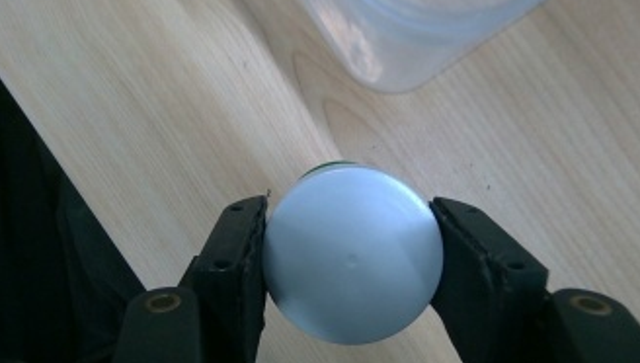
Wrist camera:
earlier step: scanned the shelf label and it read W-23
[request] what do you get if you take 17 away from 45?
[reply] 45 minus 17 is 28.
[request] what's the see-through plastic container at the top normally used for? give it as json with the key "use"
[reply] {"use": "holding or storing things"}
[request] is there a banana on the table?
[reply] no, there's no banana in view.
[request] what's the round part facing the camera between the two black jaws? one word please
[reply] lid
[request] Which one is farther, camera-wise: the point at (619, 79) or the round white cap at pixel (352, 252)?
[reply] The point at (619, 79) is the farther one.
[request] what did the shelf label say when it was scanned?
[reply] it said W-23
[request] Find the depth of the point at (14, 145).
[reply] 28.5 centimetres, roughly.
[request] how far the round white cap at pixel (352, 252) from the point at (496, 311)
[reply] It comes to 2.9 centimetres.
